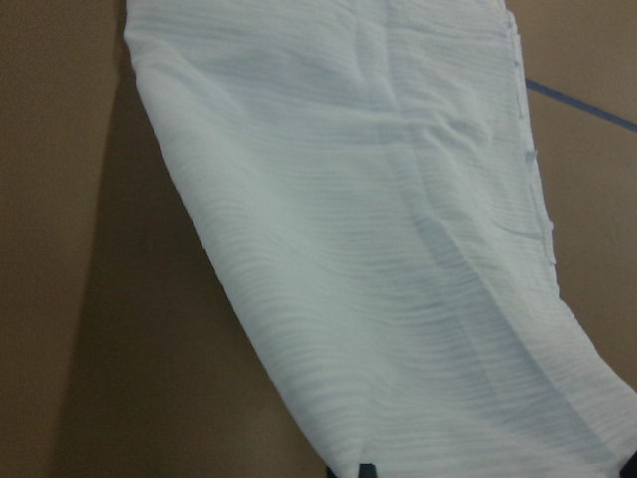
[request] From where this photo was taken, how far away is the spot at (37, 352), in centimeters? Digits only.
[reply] 27.0
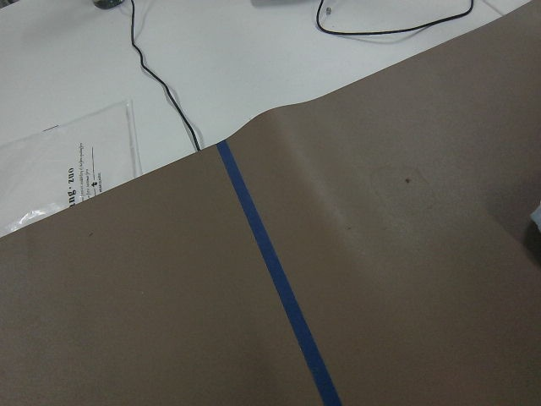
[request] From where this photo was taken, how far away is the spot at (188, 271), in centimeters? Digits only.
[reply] 30.4
